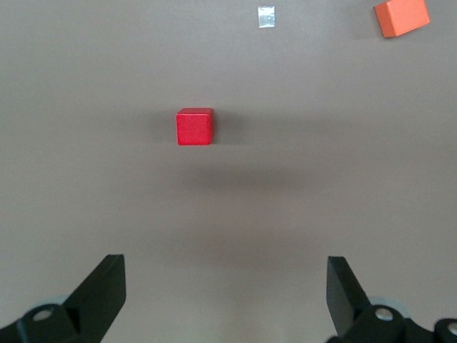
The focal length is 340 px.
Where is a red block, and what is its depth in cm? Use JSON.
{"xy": [194, 121], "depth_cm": 49.7}
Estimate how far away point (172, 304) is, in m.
0.633
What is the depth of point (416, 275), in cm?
61.7
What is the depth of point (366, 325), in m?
0.101
